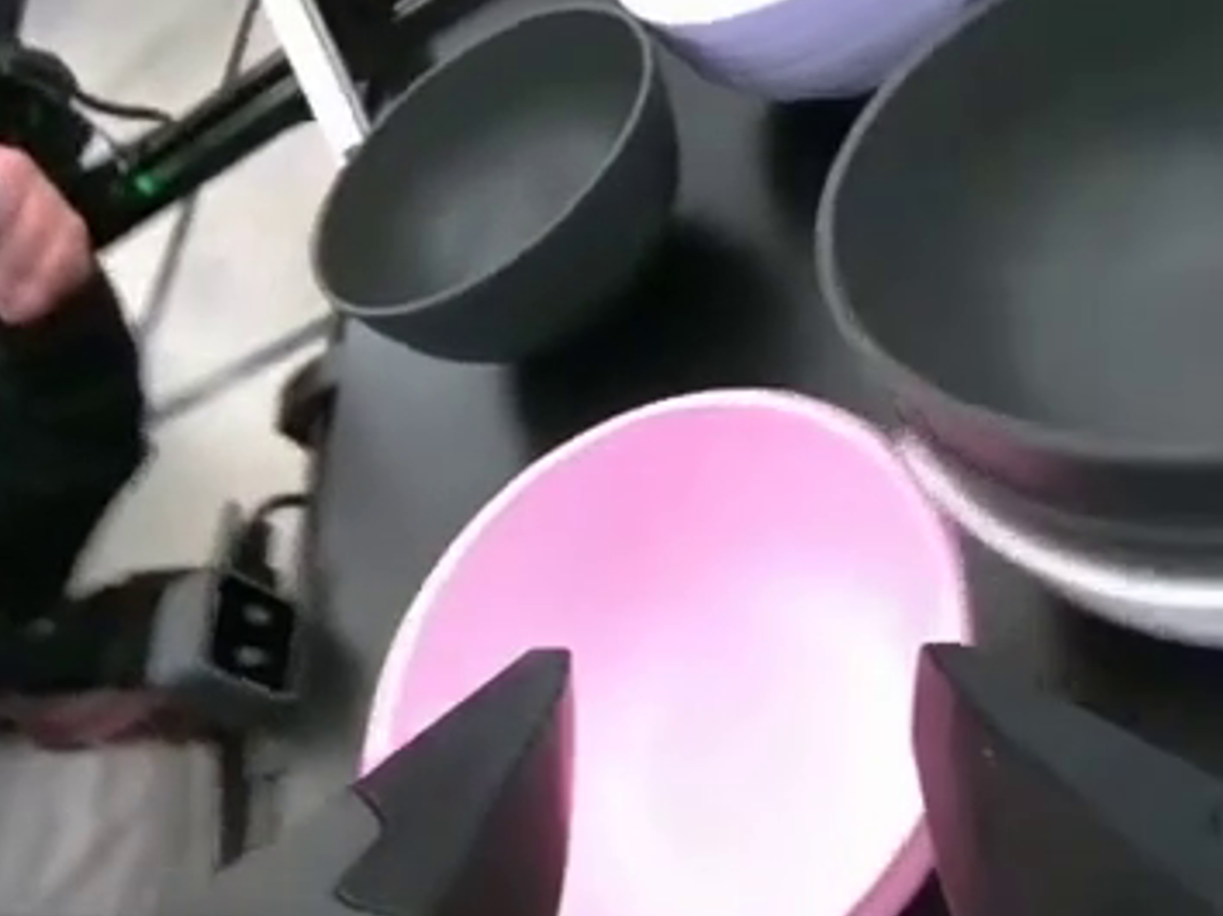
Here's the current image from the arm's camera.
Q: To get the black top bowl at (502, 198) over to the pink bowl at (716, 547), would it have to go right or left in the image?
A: Right
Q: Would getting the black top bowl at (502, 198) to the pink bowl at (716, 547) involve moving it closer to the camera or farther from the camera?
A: Closer
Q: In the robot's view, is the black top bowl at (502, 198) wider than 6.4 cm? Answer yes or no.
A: Yes
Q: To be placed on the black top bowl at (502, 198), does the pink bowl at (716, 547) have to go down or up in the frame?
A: Up
